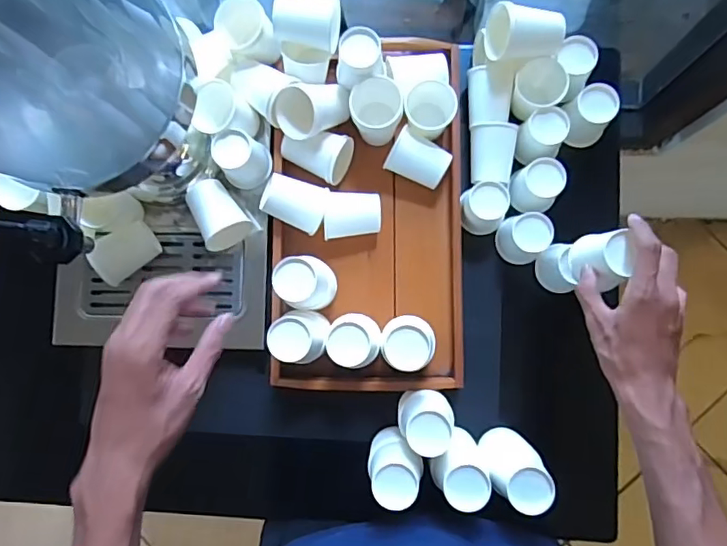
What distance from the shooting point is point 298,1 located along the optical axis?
22.64 inches

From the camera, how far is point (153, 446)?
0.355 metres

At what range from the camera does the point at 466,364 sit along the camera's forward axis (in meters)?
0.641

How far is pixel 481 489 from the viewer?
50.8cm

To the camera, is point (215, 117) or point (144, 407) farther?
point (215, 117)

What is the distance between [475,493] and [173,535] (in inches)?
45.36

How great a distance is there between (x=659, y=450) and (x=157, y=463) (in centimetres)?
37.3

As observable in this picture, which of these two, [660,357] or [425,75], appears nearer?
[660,357]

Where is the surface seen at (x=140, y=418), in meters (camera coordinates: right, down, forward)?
(-0.147, 0.095, 0.352)

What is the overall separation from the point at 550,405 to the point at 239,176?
0.565m

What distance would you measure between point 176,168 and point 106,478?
0.390m

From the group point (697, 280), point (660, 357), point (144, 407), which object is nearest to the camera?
point (144, 407)

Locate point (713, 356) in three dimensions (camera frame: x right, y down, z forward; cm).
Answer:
(85.8, 20.5, 131.1)

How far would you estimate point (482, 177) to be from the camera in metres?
0.637

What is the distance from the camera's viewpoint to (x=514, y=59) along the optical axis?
1.928ft

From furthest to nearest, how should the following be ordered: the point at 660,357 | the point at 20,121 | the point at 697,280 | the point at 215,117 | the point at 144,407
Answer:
the point at 697,280 > the point at 215,117 > the point at 20,121 > the point at 660,357 > the point at 144,407

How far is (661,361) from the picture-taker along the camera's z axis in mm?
451

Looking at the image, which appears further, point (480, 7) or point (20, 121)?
point (480, 7)

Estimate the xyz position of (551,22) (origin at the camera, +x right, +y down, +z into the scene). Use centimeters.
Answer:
(20.1, -26.8, 57.3)

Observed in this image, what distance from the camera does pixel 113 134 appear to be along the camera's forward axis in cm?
50.4

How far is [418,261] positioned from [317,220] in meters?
0.133

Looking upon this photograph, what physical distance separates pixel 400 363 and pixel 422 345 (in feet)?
0.090

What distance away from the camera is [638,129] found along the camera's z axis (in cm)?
83.0
